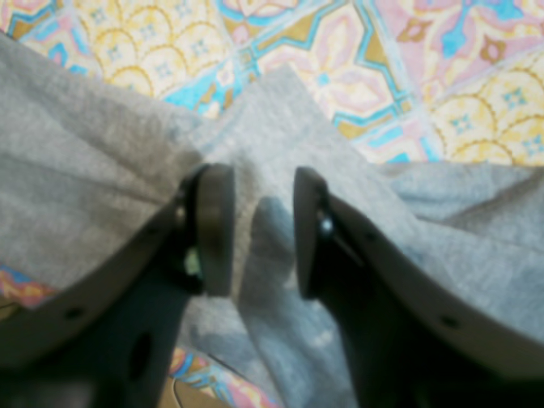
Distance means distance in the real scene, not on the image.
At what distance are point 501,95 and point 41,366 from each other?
22.6cm

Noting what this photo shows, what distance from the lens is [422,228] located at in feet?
0.520

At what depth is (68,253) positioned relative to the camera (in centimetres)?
20.7

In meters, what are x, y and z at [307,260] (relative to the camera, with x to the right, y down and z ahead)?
(0.011, 0.018, 0.098)

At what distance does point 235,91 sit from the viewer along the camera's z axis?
19.5cm

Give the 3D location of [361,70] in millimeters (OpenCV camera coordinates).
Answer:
(52, -79, 186)

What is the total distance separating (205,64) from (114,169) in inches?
3.47

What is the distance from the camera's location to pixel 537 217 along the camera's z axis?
15.0cm

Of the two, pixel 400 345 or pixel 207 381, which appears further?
pixel 207 381

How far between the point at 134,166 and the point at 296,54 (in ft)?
0.393

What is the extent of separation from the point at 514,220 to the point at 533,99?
75mm

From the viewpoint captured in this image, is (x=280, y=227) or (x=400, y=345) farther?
(x=280, y=227)

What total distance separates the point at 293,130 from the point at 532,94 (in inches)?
5.22

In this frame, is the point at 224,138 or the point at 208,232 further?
the point at 224,138

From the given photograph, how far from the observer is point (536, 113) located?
0.580 feet

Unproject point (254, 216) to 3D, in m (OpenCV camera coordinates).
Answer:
(-0.010, 0.007, 0.174)

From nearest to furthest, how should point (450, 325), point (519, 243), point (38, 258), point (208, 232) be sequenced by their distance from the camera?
point (450, 325) < point (208, 232) < point (519, 243) < point (38, 258)

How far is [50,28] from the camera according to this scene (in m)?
0.206

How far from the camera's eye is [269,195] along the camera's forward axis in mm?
173

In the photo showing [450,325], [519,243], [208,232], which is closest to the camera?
[450,325]

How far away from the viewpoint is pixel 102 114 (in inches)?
7.41

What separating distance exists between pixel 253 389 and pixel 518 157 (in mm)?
212

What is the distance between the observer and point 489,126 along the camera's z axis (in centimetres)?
18.0
